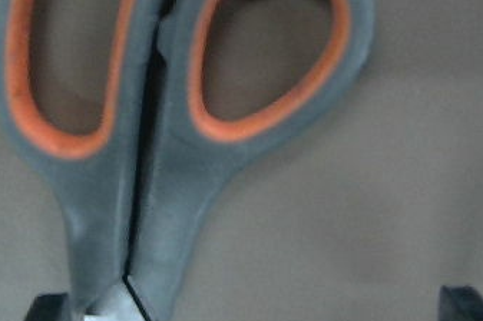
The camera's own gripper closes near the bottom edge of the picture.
[INFO] wrist-cam fingertip alignment to the scissors at column 128, row 264: 2.9 cm to the left, 1.3 cm up.
[INFO] the scissors at column 128, row 264 z distance from camera: 15.5 cm.
